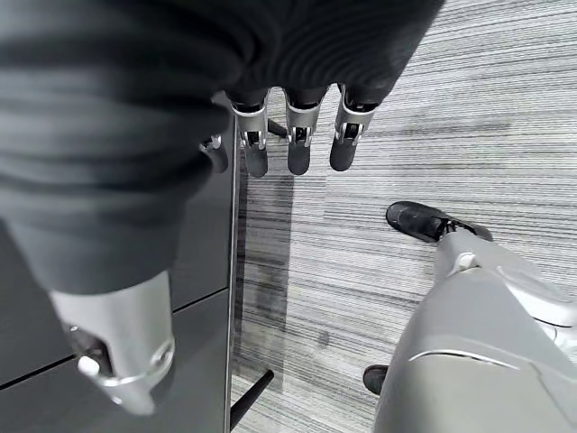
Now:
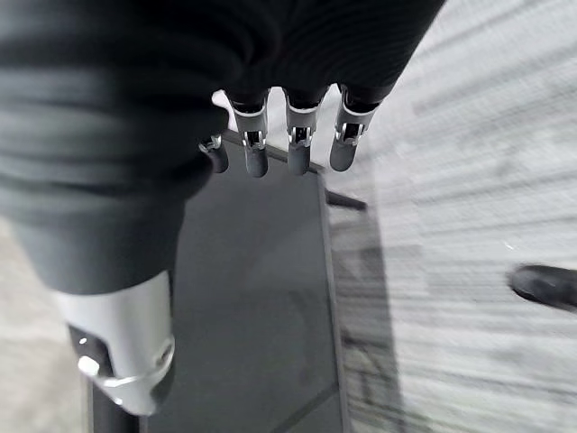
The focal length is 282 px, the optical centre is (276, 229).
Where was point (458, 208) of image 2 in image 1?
[362, 142]
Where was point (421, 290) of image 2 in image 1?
[319, 216]
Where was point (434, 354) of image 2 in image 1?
[319, 272]
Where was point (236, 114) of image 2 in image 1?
on the gripper
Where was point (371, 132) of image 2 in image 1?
hidden
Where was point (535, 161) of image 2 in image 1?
[433, 103]
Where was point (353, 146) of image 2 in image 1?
on the gripper
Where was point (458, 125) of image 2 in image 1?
hidden
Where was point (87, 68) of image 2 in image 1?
on the gripper
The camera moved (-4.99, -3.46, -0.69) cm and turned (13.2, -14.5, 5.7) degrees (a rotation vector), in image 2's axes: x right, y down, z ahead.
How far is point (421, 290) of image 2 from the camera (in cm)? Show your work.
Match in image 1: (319, 216)
Lens distortion: small
Corrected for the turn = (319, 216) rotated by (-13.2, 14.5, -5.7) degrees = (400, 275)
Disparity in x = 400 − 421 = -21 px
Pixels from centre = 400 − 276 = 124 px
Depth = (focal length × move right − pixels from centre × move ahead) ÷ disparity = (282 × (-4.99) − 124 × (-0.69)) ÷ (-21) = (-1407.18 − (-85.56)) ÷ (-21) = -1321.62 ÷ (-21) = 62.9 cm
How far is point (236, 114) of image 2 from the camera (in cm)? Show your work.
Match in image 1: it moves with the camera, so can't triangulate
Estimated depth ≈ 13.9 cm
